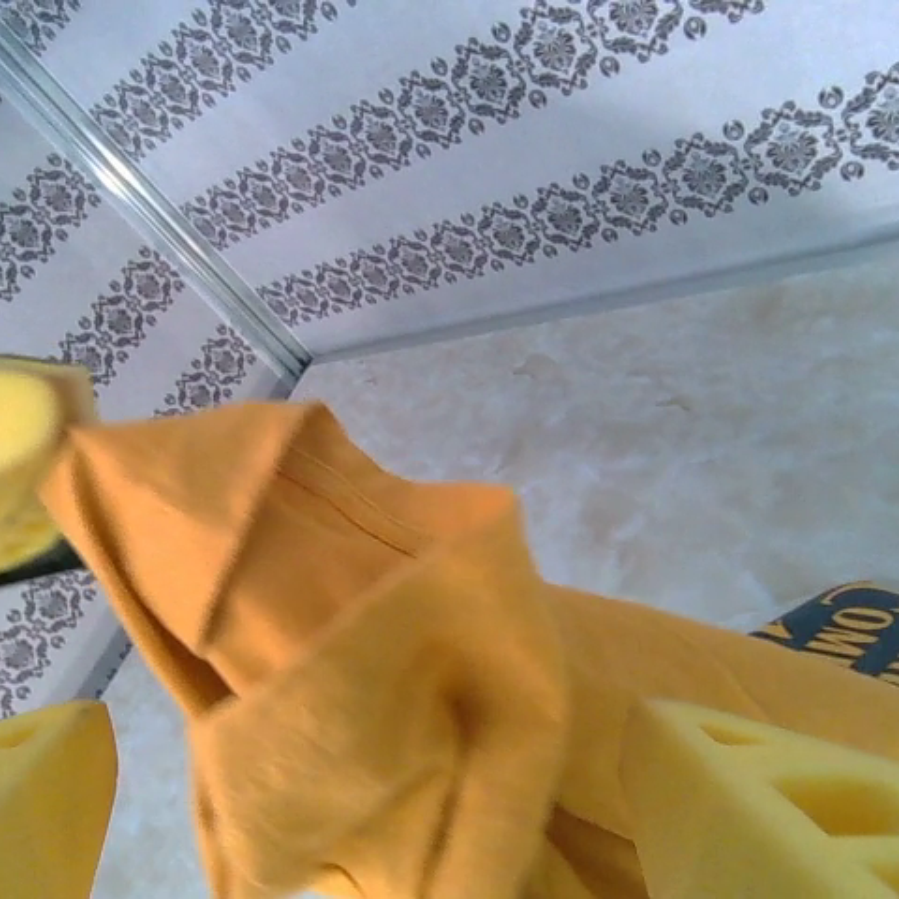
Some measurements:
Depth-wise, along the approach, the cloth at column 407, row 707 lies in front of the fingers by 0.035 m.
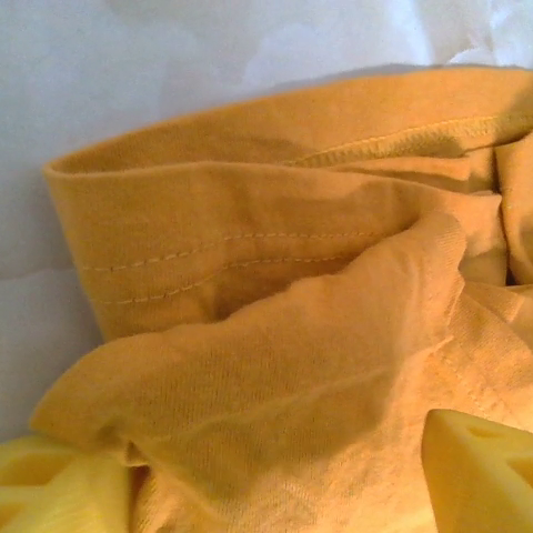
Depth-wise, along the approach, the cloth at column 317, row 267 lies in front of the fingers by 0.021 m.
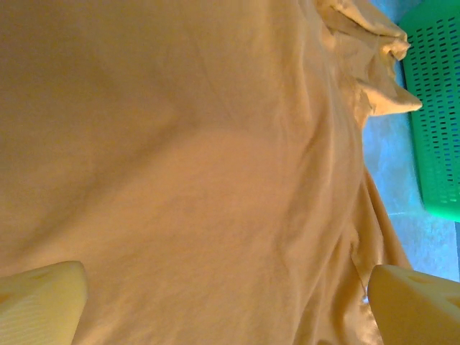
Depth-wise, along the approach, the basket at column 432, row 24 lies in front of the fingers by 0.337 m.
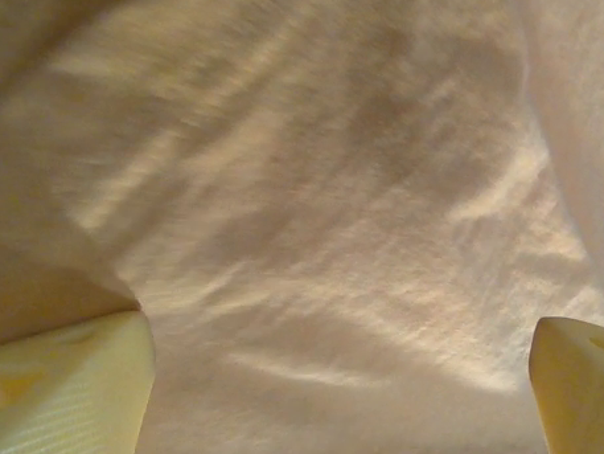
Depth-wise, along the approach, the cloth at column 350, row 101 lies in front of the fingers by 0.034 m.
